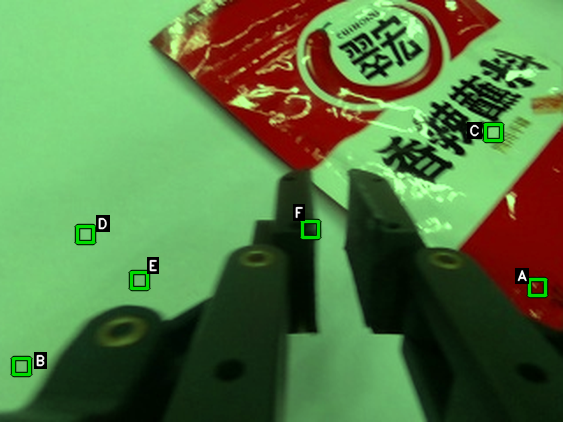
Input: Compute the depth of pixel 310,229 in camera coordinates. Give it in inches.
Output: 3.2 inches.
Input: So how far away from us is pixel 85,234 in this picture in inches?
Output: 5.3 inches.
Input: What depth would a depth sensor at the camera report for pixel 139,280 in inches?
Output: 5.0 inches.
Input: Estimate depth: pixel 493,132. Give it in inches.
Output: 6.2 inches.
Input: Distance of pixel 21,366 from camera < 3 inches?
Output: No.
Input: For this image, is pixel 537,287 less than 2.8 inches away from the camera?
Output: No.
